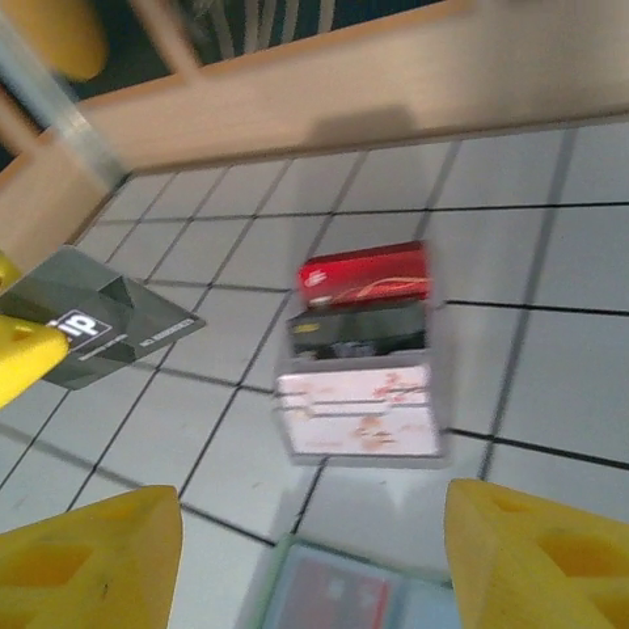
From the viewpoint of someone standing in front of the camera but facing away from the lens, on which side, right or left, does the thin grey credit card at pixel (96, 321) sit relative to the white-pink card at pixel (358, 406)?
left
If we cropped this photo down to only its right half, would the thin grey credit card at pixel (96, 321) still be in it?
no
